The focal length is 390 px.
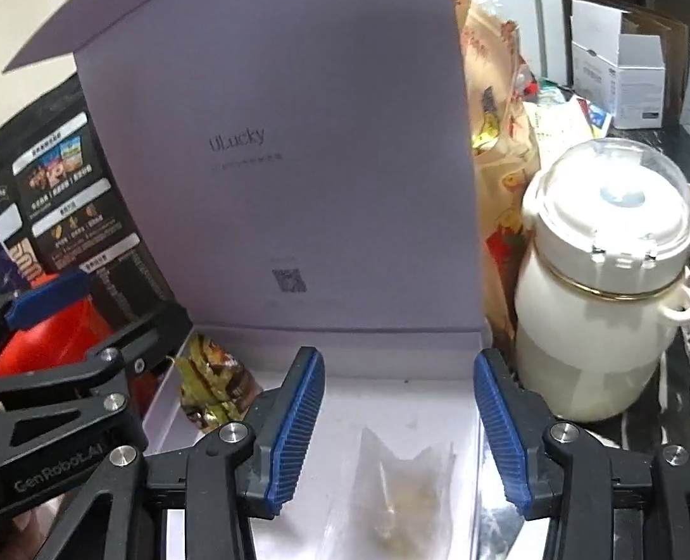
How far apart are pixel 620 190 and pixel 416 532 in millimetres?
203

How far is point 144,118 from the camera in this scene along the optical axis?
186 mm

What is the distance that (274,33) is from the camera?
140mm

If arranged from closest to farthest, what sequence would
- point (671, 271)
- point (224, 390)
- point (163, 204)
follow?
point (671, 271)
point (163, 204)
point (224, 390)

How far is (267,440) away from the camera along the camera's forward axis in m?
0.082

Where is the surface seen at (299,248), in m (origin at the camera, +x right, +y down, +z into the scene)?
(-0.025, -0.017, 0.214)

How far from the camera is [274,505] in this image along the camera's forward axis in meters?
0.068

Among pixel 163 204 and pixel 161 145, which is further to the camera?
pixel 163 204

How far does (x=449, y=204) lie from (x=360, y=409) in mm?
161

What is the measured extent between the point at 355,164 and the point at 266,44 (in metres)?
0.069

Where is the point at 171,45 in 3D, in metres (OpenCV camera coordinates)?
(-0.090, -0.111, 0.153)

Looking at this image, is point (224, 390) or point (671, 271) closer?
point (671, 271)

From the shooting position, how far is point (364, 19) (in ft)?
0.417

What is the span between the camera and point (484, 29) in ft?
0.409

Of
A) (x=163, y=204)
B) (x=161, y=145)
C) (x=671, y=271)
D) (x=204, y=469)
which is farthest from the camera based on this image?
(x=163, y=204)

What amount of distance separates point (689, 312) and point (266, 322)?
250 millimetres

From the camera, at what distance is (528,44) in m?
0.614

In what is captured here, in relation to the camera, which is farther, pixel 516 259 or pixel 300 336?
pixel 300 336

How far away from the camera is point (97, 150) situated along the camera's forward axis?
0.760ft

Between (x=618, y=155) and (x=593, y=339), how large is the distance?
0.281 feet

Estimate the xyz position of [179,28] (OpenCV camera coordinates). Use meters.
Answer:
(-0.084, -0.116, 0.146)

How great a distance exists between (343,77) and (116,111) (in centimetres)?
14.4

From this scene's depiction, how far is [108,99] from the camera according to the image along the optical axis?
7.22 inches
